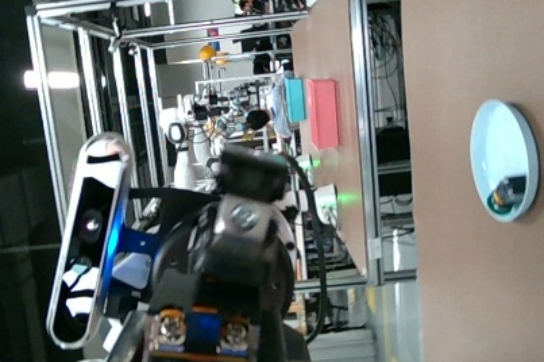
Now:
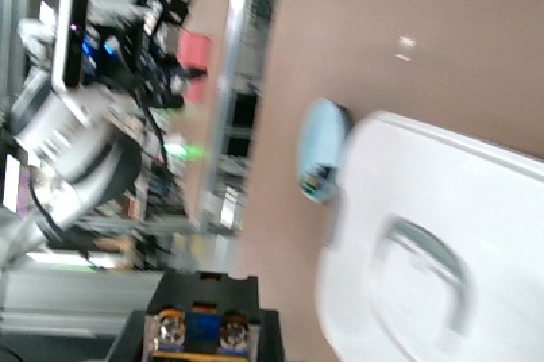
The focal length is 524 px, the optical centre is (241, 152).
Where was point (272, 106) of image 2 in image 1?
[422, 130]
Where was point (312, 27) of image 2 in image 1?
[450, 29]
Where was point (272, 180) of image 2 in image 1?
[445, 209]
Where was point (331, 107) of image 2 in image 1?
[504, 107]
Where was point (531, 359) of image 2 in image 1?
out of view
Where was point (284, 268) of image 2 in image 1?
[488, 309]
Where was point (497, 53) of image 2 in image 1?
out of view
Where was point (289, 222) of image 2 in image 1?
[480, 253]
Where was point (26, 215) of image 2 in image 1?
hidden
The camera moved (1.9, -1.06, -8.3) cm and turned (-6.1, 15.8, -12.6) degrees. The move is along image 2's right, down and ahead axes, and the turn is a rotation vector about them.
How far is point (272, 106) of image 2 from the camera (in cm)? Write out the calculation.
Same point in image 1: (422, 130)
Lens distortion: small
Without the rotation = (422, 130) rotated by (6.1, -15.8, 12.6) degrees = (279, 99)
Parallax in x = 279 - 272 = 7 px, too small to triangulate
Depth ≈ 132.2 cm
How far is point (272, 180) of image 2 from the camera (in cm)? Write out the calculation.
Same point in image 1: (445, 209)
Lens distortion: small
Without the rotation = (445, 209) rotated by (6.1, -15.8, 12.6) degrees = (281, 176)
Parallax in x = 281 - 272 = 9 px, too small to triangulate
Depth ≈ 125.5 cm
